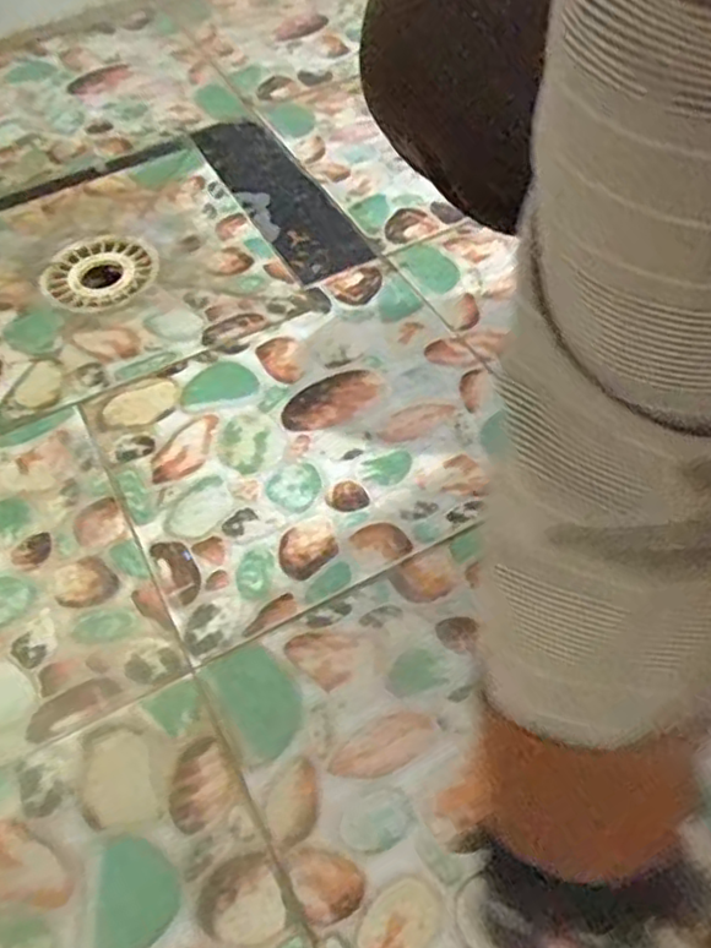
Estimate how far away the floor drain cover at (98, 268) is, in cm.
73.5
